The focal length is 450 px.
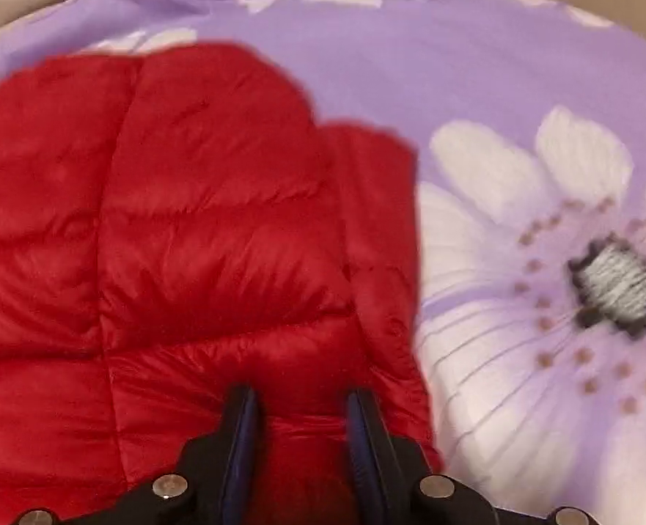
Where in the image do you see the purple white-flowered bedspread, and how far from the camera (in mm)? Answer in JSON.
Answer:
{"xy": [561, 79], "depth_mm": 274}

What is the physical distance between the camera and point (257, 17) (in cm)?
42.0

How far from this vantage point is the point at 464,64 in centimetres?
29.6

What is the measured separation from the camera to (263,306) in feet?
0.40

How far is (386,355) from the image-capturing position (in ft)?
0.41

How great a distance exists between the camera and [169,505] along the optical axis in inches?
2.69

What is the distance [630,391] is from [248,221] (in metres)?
0.13

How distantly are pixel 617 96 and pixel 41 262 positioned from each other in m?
0.34

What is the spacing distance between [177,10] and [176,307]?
497 millimetres

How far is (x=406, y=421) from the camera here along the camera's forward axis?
122 mm

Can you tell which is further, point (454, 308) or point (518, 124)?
point (518, 124)

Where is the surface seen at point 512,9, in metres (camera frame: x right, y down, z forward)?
(0.198, -0.265, 0.389)

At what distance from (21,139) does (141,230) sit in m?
0.08

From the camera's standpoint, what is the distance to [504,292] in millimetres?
155

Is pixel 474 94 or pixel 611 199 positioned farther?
pixel 474 94

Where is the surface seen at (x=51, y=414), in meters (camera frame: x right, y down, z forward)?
(-0.074, 0.041, 0.103)

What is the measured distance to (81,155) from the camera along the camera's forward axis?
137mm
